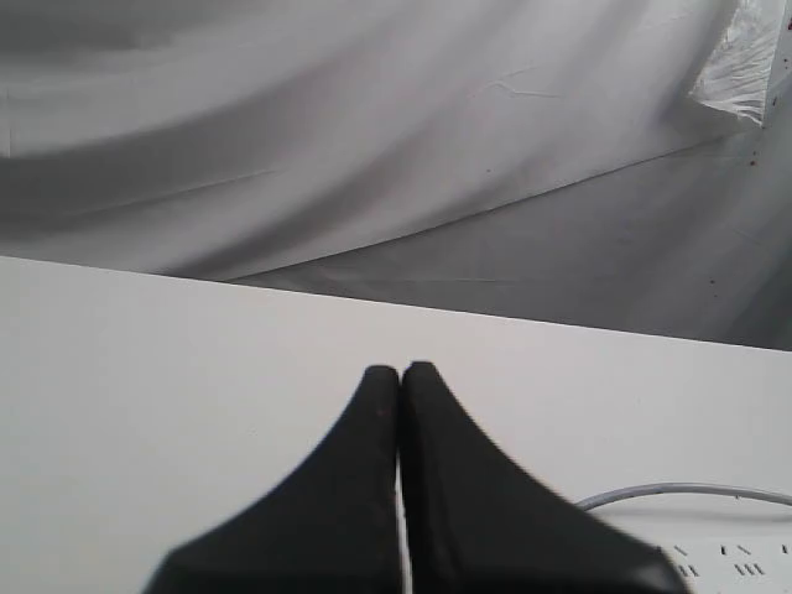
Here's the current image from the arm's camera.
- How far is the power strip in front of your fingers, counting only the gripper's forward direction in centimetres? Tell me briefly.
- The power strip: 16.6 cm.
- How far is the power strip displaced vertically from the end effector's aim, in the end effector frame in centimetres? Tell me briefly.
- Around 20.6 cm down, I think.
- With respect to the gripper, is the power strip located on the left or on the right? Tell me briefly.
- Easy: right.
